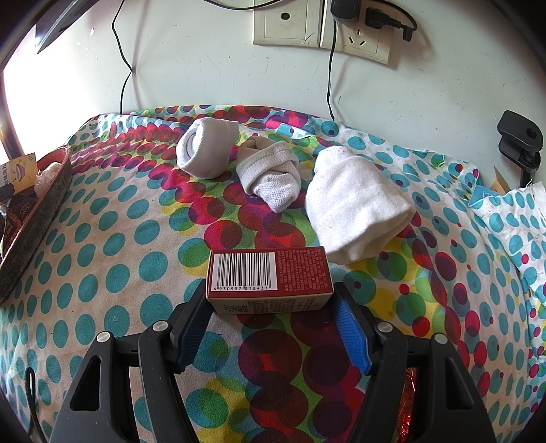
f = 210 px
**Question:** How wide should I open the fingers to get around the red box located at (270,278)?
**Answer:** 1.4 inches

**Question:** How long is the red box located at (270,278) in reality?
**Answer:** 2.4 inches

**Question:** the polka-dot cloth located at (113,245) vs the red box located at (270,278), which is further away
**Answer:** the polka-dot cloth

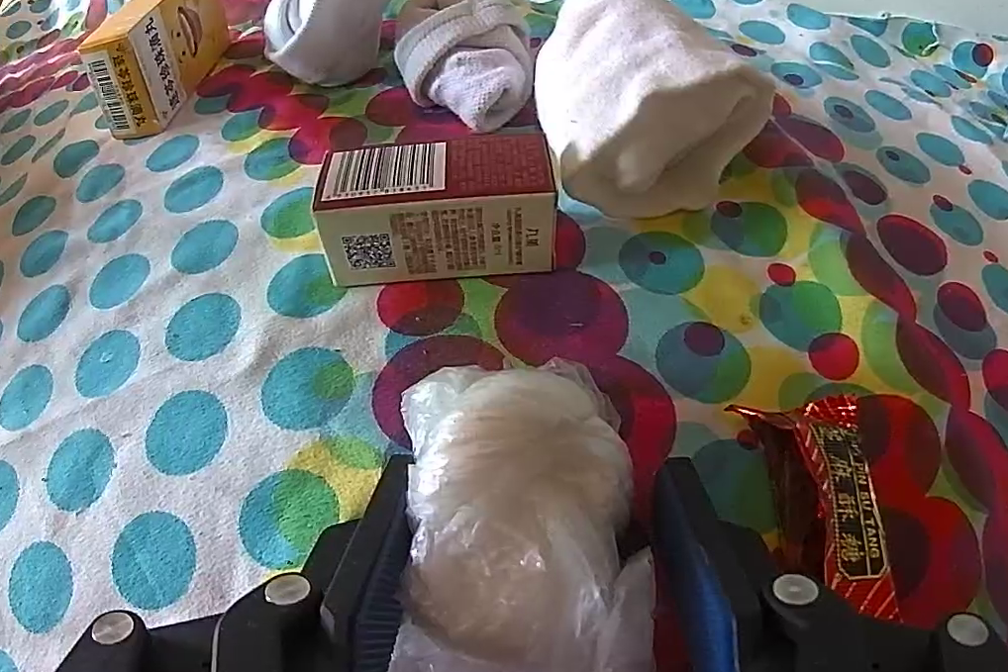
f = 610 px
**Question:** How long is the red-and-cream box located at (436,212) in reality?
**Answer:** 2.4 inches

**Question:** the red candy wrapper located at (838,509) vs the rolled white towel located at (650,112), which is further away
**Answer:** the rolled white towel

